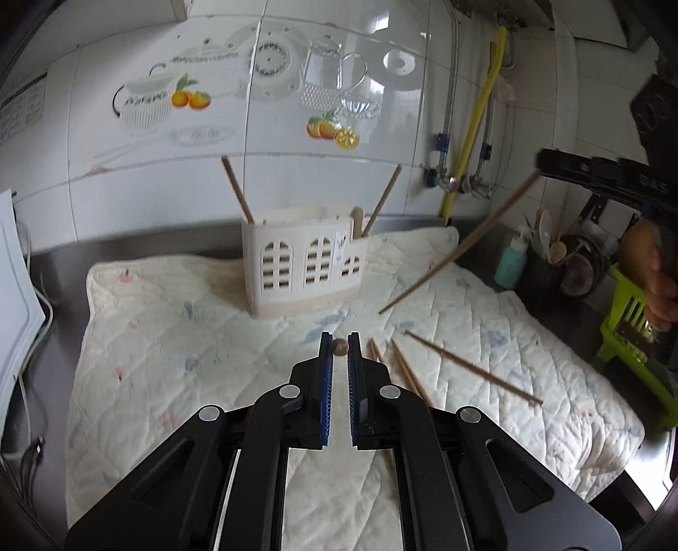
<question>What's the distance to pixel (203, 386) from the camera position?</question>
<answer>24.2 centimetres</answer>
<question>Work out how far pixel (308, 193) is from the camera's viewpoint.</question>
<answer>44.1 centimetres</answer>
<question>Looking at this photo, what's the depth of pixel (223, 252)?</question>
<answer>39.7 centimetres</answer>
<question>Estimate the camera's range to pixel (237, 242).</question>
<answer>40.2 centimetres</answer>
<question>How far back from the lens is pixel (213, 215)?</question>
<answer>38.6 centimetres</answer>
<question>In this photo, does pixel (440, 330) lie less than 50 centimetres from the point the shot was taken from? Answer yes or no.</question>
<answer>yes</answer>
